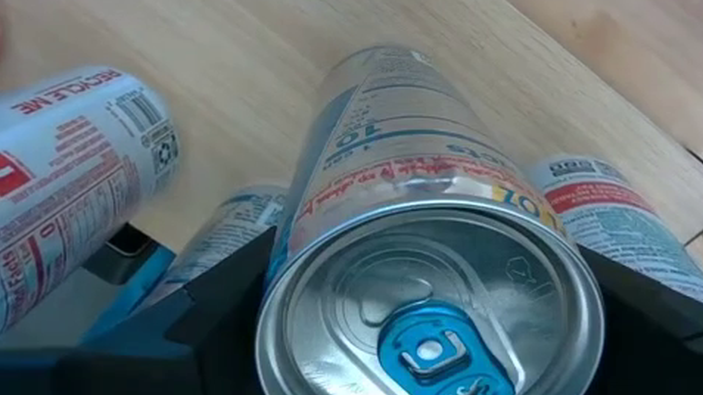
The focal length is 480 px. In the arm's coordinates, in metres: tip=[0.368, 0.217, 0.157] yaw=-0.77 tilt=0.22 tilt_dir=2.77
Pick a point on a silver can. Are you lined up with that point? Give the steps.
Silver can: at (431, 329)
Going straight down, the gripper lands at: (414, 254)
Error right in the picture ≈ 0.007 m
Error up in the picture ≈ 0.014 m (measured parallel to the ground, though from here the point appears below the landing spot)
Picture right, in the arm's axes = (cos(yaw), sin(yaw)) = (cos(-0.77), sin(-0.77)) = (0.718, -0.696)
Picture up, in the arm's axes = (-sin(yaw), cos(yaw)) = (0.696, 0.718)
Move = error right · picture right + error up · picture up = 0.007 · (0.718, -0.696) + 0.014 · (0.696, 0.718) = (0.015, 0.005) m
Goal = tip + move = (0.368, 0.217) + (0.015, 0.005) = (0.383, 0.222) m
Distance to move = √(0.015² + 0.005²) = 0.016 m
Lined up (within 0.02 m)? 0.016 < 0.02, so yes
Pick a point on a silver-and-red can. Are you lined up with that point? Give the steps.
Silver-and-red can: at (36, 167)
Going straight down, the gripper lands at: (414, 254)
Error right in the picture ≈ -0.117 m
Error up in the picture ≈ 0.004 m
Picture right, in the arm's axes = (cos(yaw), sin(yaw)) = (cos(-0.77), sin(-0.77)) = (0.718, -0.696)
Picture up, in the arm's axes = (-sin(yaw), cos(yaw)) = (0.696, 0.718)
Move = error right · picture right + error up · picture up = -0.117 · (0.718, -0.696) + 0.004 · (0.696, 0.718) = (-0.081, 0.084) m
Goal = tip + move = (0.368, 0.217) + (-0.081, 0.084) = (0.287, 0.301) m
Distance to move = √((-0.081)² + 0.084²) = 0.117 m
Lined up (within 0.02 m)? 0.117 ≥ 0.02, so no
